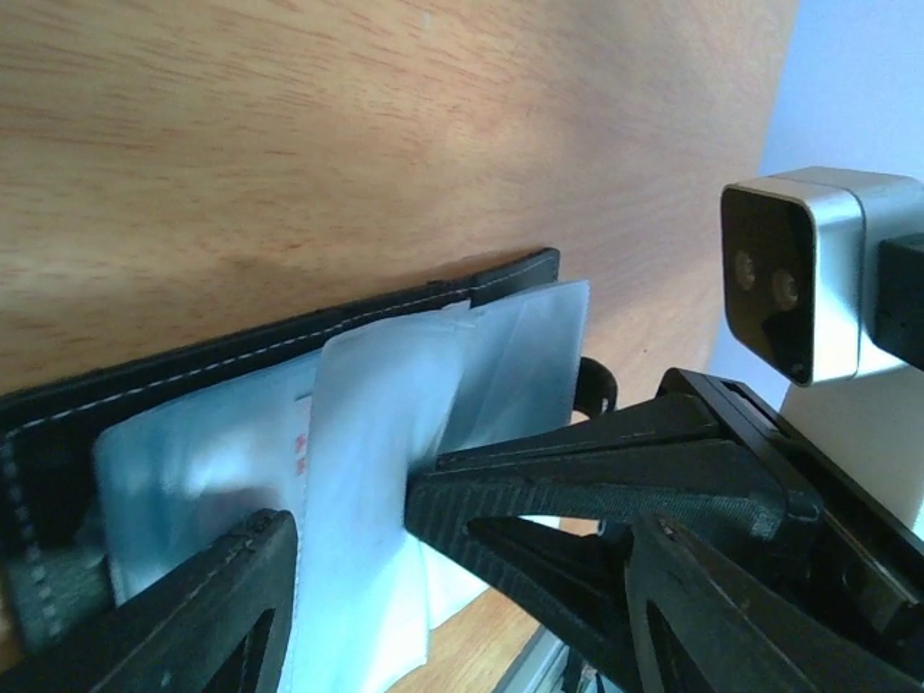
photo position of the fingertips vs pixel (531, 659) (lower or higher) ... higher
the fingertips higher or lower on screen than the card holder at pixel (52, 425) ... lower
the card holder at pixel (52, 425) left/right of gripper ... left
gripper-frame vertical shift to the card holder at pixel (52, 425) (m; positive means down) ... -0.033
